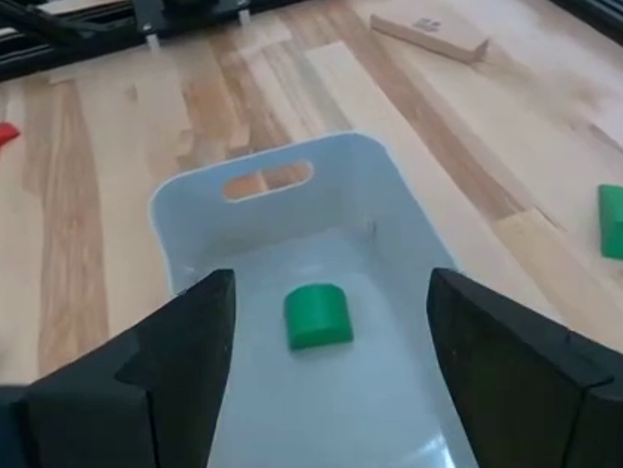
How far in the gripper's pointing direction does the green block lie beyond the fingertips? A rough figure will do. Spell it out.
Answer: Five inches.
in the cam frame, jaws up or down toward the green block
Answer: Down.
